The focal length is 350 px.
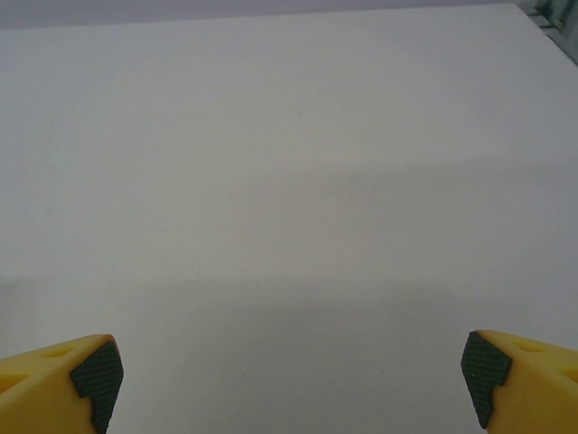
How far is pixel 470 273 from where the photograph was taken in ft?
0.571

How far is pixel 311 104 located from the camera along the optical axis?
26.8cm

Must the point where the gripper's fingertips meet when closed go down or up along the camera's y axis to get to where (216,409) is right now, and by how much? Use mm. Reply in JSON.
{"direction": "down", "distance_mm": 42}

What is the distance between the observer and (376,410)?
13.9 cm

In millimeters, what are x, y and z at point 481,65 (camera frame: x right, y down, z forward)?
(160, -126, 292)

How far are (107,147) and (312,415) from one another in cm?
21.7

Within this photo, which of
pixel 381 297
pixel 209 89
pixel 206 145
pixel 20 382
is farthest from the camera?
pixel 209 89

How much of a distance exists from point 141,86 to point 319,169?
0.591 ft

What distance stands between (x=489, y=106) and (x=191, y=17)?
0.320m

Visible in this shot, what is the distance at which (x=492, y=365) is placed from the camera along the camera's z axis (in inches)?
3.25

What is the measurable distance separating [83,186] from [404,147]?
0.210 m

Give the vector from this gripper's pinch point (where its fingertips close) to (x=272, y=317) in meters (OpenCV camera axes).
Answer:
(-0.010, 0.012, 0.071)

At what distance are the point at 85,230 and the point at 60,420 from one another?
0.503 ft

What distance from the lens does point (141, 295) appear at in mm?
175

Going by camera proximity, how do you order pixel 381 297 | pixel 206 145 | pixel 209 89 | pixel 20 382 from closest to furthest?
pixel 20 382 < pixel 381 297 < pixel 206 145 < pixel 209 89

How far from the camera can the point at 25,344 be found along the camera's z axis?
0.162 metres

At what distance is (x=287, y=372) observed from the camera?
149mm

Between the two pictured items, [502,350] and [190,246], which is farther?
[190,246]

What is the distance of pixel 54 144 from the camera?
253mm

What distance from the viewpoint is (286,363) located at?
15.2 centimetres

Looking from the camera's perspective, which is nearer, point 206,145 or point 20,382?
point 20,382

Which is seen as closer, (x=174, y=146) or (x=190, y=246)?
(x=190, y=246)

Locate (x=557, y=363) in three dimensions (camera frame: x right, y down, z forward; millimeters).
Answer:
(55, 30, 72)

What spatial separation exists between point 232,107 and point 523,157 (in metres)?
0.204

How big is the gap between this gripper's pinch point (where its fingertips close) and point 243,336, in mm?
72

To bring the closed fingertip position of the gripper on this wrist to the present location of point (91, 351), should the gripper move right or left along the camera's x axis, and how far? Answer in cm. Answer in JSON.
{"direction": "left", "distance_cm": 4.8}

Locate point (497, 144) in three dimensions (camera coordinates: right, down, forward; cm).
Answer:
(13.6, -4.8, 23.1)
